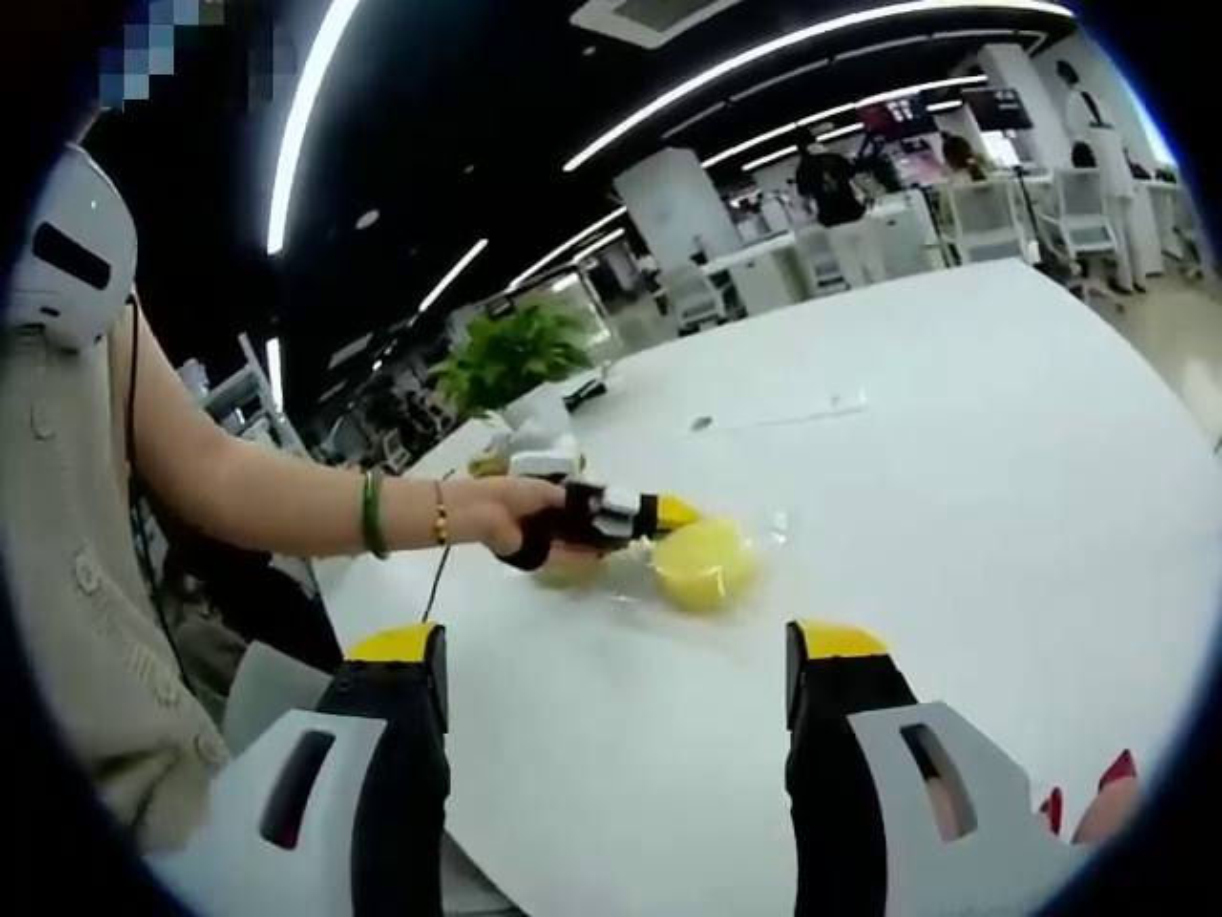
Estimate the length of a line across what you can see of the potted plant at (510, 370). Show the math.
Actual size: about 26.3 cm
Opposite edges: (494, 412), (536, 305)
Apparent size = sqrt((536 - 494)^2 + (412 - 305)^2) = 115 px
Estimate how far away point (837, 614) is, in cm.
23.4
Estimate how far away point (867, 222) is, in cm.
195.7
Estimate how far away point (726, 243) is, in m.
5.086
